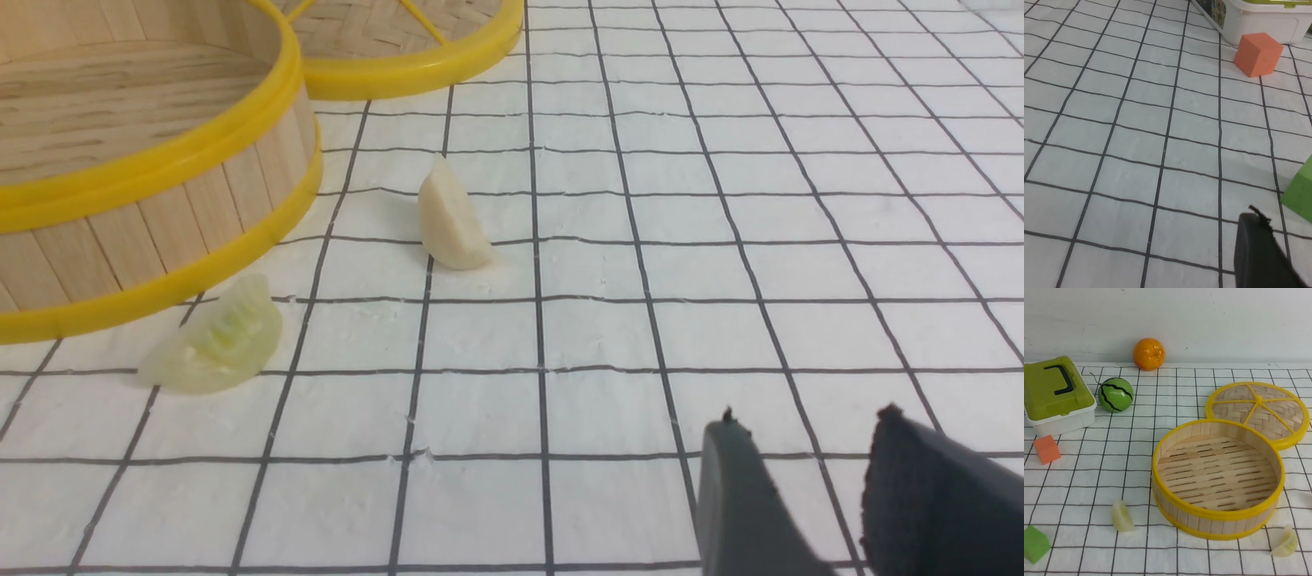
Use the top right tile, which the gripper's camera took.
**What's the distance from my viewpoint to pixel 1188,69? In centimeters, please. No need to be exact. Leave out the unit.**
42

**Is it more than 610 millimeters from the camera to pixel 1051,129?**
No

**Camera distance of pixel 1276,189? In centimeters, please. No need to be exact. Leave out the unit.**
30

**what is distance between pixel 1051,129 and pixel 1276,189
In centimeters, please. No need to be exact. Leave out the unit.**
20

